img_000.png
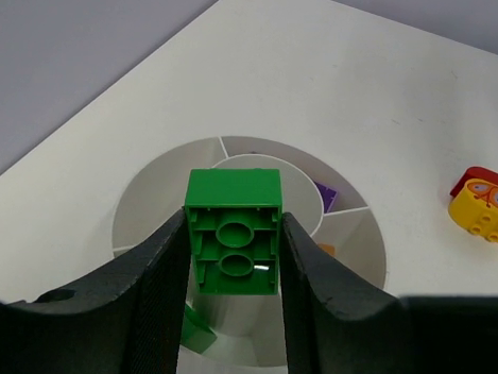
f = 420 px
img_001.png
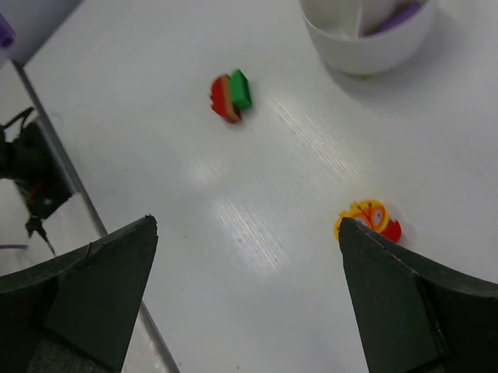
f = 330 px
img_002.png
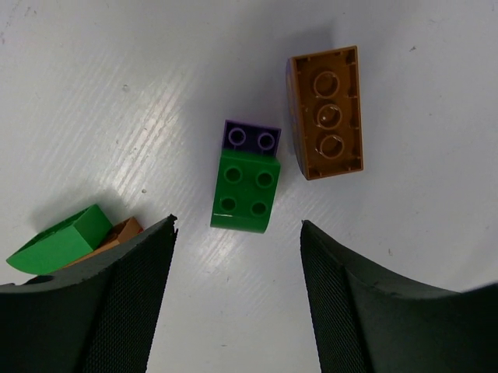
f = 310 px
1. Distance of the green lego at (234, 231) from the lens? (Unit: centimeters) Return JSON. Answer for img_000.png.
{"value_cm": 14.7}
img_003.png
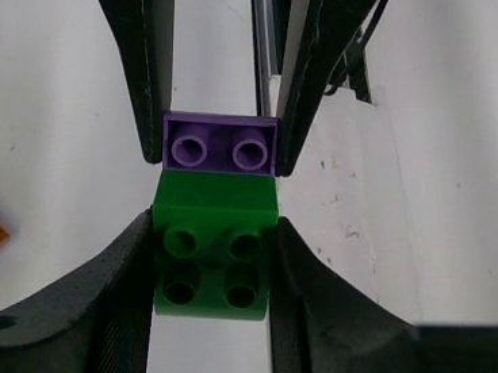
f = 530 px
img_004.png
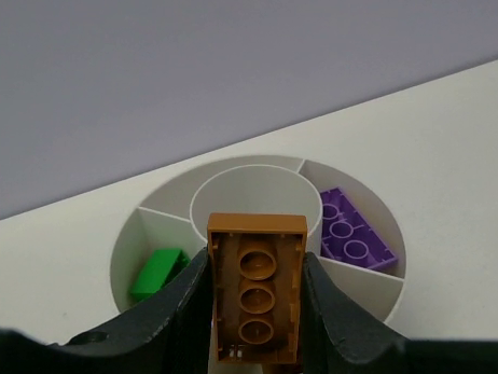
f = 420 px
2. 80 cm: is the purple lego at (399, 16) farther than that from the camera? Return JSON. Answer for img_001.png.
{"value": false}
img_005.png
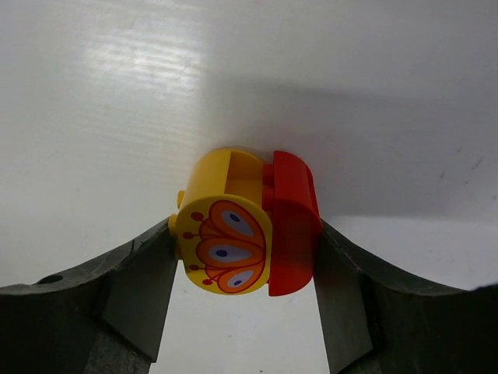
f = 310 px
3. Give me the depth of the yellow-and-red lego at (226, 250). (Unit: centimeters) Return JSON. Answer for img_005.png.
{"value_cm": 12.4}
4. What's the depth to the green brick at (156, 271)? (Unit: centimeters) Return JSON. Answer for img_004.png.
{"value_cm": 23.1}
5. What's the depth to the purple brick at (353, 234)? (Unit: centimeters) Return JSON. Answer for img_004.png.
{"value_cm": 23.0}
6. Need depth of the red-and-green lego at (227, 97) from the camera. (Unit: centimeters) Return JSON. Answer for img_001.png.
{"value_cm": 45.3}
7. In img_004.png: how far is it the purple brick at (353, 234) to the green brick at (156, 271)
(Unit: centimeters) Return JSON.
{"value_cm": 11.0}
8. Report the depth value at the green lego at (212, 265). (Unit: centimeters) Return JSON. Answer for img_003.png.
{"value_cm": 14.0}
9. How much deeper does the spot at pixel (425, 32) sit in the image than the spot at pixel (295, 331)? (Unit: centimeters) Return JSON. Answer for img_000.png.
{"value_cm": 57.4}
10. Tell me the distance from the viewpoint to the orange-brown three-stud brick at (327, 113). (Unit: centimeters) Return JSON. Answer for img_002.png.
{"value_cm": 15.9}
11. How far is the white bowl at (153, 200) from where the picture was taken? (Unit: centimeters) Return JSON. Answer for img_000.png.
{"value_cm": 26.3}
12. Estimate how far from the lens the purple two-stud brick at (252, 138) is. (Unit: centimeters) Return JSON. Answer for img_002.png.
{"value_cm": 16.9}
